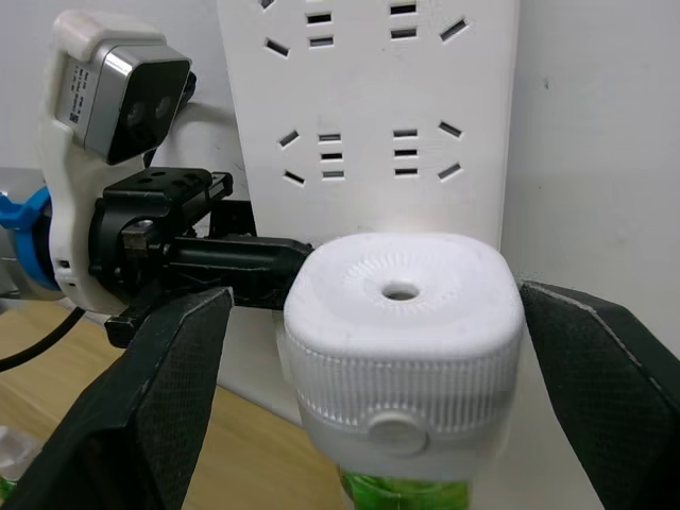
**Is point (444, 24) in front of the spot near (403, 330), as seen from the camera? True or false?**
false

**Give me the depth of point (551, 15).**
That's 0.136 m.

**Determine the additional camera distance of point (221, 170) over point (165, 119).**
Around 0.100 m deeper.

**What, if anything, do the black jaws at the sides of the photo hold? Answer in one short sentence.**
They don't appear to be gripping anything, though a white ribbed object sits between them.

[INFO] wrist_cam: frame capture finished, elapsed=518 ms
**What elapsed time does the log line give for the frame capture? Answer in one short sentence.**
The log gives an elapsed time of 518 ms.

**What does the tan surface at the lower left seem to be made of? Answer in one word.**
Wood

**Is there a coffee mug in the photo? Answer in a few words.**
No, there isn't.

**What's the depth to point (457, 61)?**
Maybe 0.113 m.

